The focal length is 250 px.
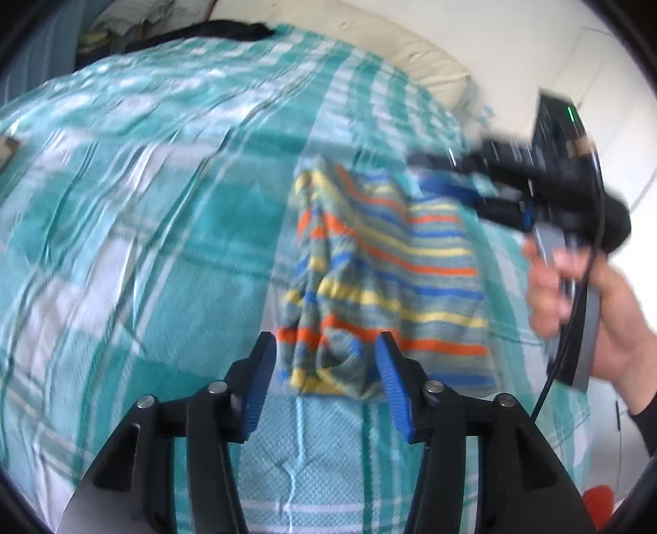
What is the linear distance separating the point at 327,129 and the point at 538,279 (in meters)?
0.41

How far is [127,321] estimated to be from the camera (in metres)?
0.12

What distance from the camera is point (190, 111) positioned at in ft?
0.95

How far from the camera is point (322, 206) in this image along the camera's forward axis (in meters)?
0.23

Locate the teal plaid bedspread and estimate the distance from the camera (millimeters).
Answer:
[143,246], 153 millimeters

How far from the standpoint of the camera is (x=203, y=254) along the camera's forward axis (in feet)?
0.57

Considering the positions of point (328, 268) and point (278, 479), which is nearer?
point (278, 479)

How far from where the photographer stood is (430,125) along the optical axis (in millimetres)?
962

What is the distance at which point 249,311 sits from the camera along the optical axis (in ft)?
0.54

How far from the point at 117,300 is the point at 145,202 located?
9.4 centimetres

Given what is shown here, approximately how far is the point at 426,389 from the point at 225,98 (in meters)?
0.51

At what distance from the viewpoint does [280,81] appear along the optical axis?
615mm

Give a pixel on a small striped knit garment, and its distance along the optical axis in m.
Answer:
[386,279], 0.210 m

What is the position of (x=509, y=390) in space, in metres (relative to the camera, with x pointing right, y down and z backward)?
(0.209, 0.135, -0.205)

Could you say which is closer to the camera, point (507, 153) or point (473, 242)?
point (507, 153)

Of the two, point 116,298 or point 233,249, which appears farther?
point 233,249

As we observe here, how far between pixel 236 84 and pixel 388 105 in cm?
66.0

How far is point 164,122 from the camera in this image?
0.25 metres

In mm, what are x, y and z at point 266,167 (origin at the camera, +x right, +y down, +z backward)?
(-66, -117, -262)

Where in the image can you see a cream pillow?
(410, 54)
